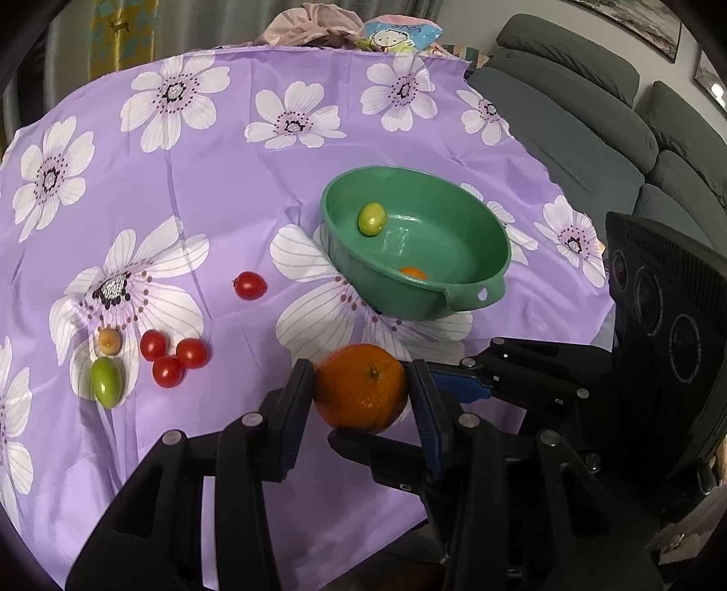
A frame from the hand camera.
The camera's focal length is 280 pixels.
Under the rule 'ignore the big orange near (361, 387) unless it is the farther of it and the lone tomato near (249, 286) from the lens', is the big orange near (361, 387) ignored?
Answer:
yes
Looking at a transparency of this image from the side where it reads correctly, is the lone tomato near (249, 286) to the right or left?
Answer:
left
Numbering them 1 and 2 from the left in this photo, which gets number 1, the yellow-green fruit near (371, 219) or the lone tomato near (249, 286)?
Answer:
the lone tomato
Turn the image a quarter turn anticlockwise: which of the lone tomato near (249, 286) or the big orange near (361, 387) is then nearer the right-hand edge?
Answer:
the big orange
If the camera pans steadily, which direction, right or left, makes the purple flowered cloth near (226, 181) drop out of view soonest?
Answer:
right
